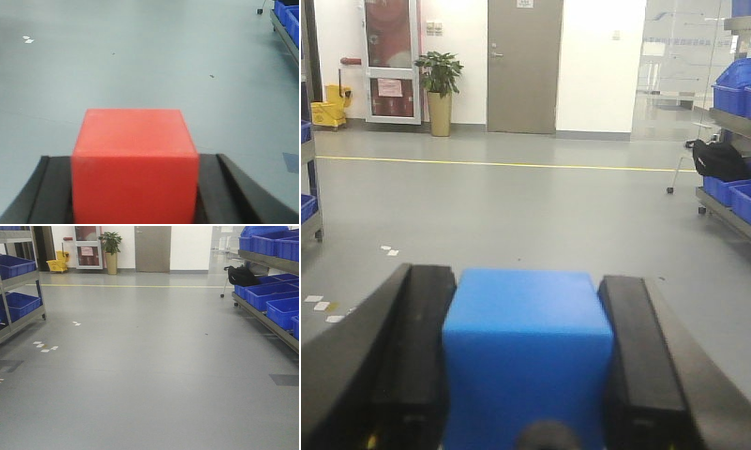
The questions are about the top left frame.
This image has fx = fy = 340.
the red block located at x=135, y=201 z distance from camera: 0.09 m
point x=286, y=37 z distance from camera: 2.36 m
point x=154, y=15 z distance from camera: 3.15 m
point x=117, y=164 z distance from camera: 0.09 m
